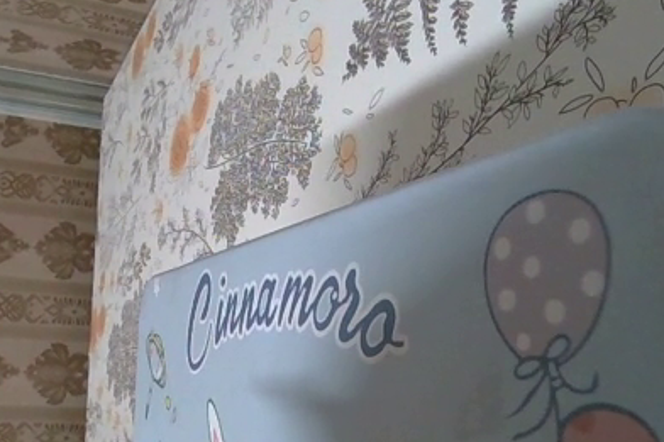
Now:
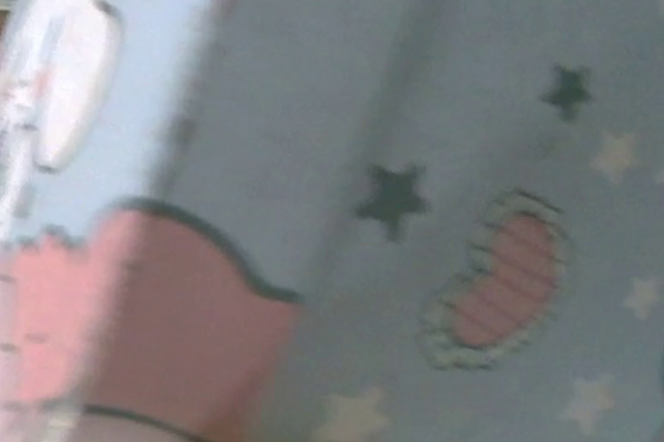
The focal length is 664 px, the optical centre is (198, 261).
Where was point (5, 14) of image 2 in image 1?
[71, 130]
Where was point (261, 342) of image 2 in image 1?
out of view
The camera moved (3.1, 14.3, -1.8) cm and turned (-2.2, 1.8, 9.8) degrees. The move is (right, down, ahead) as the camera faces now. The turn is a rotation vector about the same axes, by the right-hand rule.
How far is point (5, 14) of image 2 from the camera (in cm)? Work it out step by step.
Same point in image 1: (71, 130)
Lens distortion: small
Corrected for the turn = (71, 130) rotated by (2.2, -1.8, -9.8) degrees = (25, 128)
Disparity in y = 128 − 14 = 114 px
Pixels from centre = 128 − 261 = -133 px
Depth = (focal length × move down − pixels from centre × move ahead) / disparity = (664 × 14.3 − (-133) × (-1.8)) / 114 = (9495.2 − 239.4) / 114 = 9255.8 / 114 = 81.2 cm
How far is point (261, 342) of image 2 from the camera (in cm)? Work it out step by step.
Same point in image 1: out of view, so can't triangulate
Estimated depth ≈ 5.0 cm
